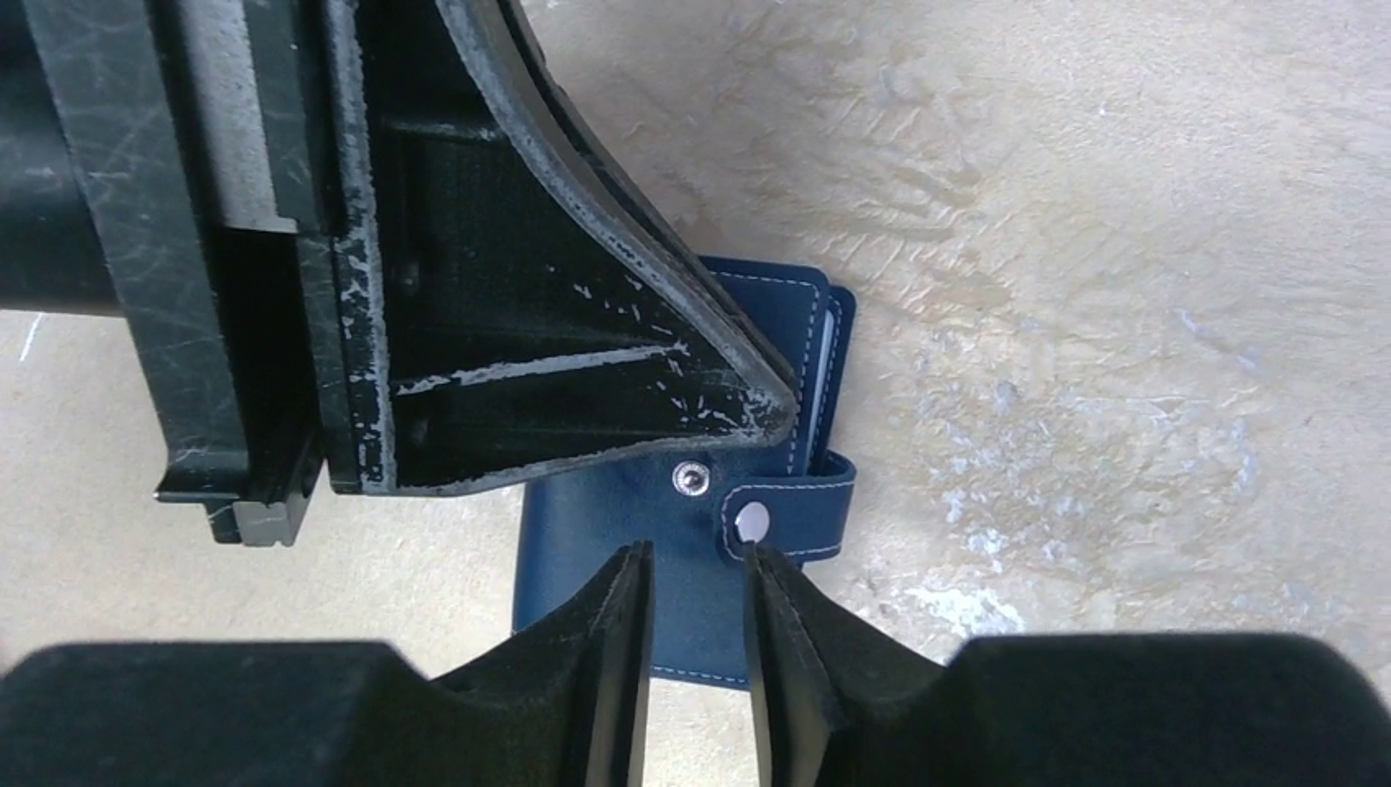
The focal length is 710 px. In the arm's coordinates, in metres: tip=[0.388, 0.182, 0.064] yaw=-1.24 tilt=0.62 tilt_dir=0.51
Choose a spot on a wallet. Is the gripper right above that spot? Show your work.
Wallet: pixel (697, 500)
Spot straight below the gripper: (709, 538)
Gap right in the picture ≈ -0.002 m
Gap up in the picture ≈ 0.008 m
Picture right, in the arm's axes = (cos(yaw), sin(yaw)) = (cos(-1.24), sin(-1.24)) = (0.325, -0.946)
Picture up, in the arm's axes = (-sin(yaw), cos(yaw)) = (0.946, 0.325)
Move = gap right × picture right + gap up × picture up = -0.002 × (0.325, -0.946) + 0.008 × (0.946, 0.325) = (0.007, 0.004) m
New position = tip + move = (0.388, 0.182) + (0.007, 0.004) = (0.395, 0.186) m
Length of the move = √(0.007² + 0.004²) = 0.008 m
Lined up (within 0.02 m)? 0.008 < 0.02, so yes
